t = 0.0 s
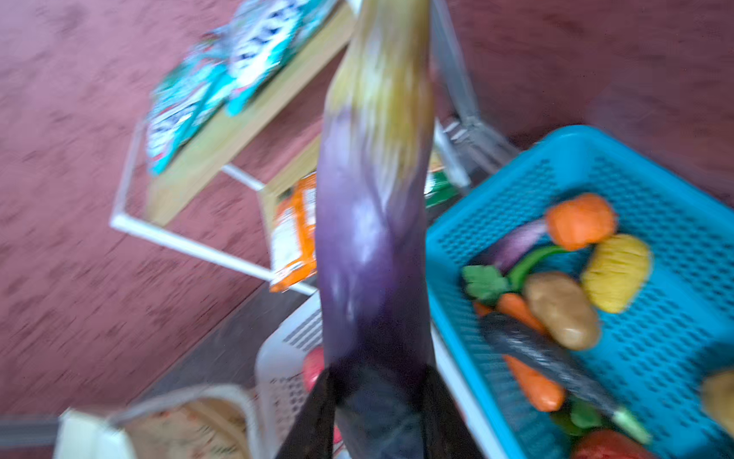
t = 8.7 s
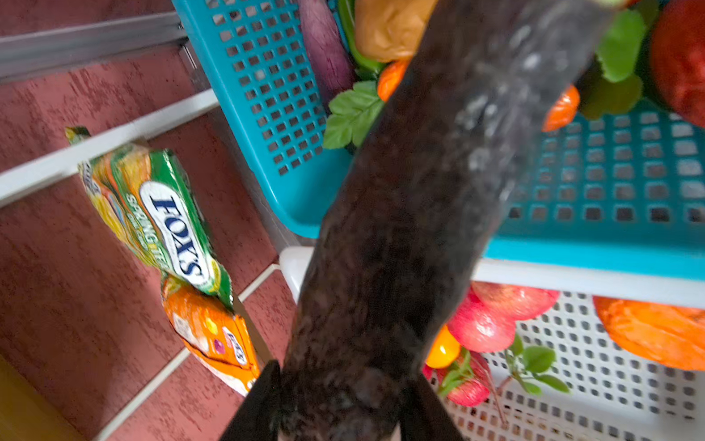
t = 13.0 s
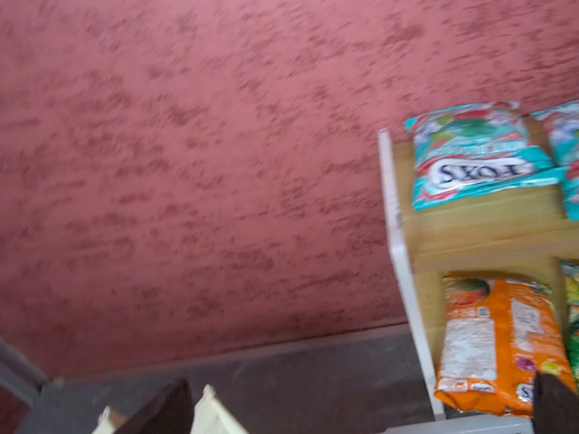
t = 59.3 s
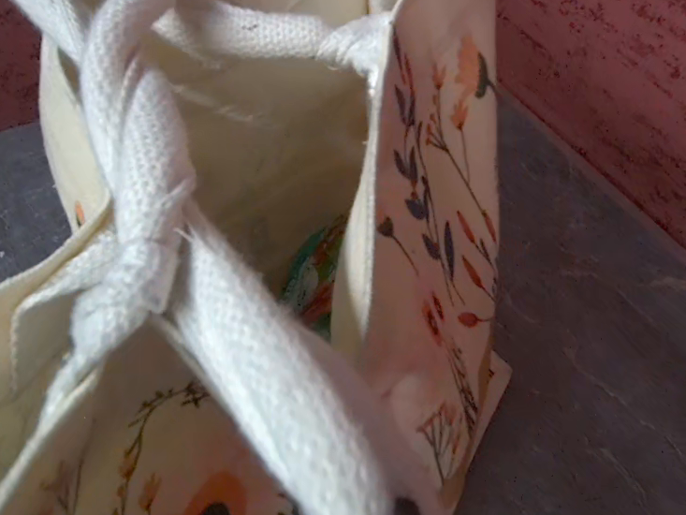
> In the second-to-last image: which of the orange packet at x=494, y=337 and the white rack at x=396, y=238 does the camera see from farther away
The orange packet
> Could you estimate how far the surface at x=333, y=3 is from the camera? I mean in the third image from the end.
24.0 cm
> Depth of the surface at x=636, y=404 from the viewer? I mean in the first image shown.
29.3 cm
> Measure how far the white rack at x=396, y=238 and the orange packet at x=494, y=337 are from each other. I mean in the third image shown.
17.8 cm
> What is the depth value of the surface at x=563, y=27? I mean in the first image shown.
26.8 cm
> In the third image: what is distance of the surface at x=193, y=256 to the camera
61.4 cm
